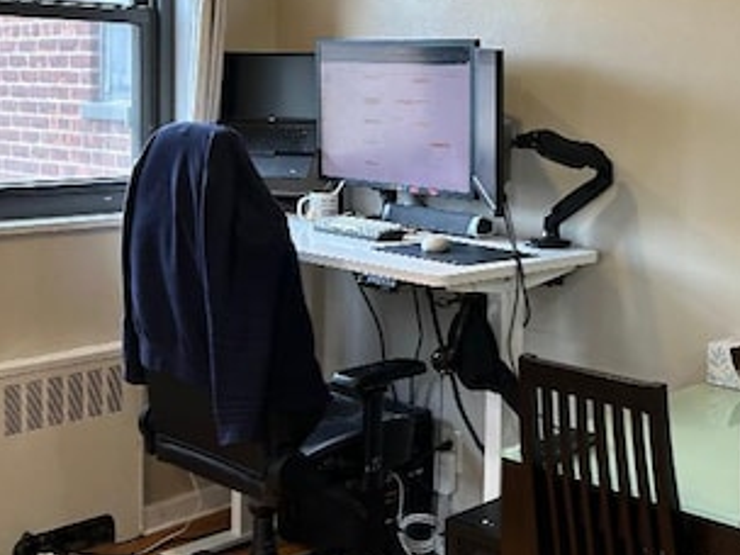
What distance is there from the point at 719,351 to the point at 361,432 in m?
0.89

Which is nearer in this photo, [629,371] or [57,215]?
[629,371]

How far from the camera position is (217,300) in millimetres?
2518

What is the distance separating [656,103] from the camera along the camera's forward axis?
9.20ft

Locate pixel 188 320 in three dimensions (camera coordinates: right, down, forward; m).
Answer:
(-0.39, 0.09, 2.63)

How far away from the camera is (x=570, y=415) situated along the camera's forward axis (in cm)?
186

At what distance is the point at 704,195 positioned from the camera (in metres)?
2.73

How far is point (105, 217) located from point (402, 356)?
3.14 ft

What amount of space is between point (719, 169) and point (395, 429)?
3.44ft

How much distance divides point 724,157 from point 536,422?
1.08m

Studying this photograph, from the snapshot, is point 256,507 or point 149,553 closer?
point 256,507

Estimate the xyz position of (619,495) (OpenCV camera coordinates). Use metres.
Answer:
(0.39, 0.34, 1.83)

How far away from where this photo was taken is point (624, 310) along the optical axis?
2950 mm

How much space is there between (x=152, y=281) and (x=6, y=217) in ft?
2.99

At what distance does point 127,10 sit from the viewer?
11.9 ft

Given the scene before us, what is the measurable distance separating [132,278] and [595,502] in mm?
1325

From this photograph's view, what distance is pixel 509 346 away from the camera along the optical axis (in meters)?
3.23

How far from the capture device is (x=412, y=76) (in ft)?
10.1

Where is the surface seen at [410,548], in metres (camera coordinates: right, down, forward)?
(0.12, 0.75, 3.37)

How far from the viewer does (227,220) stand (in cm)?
249
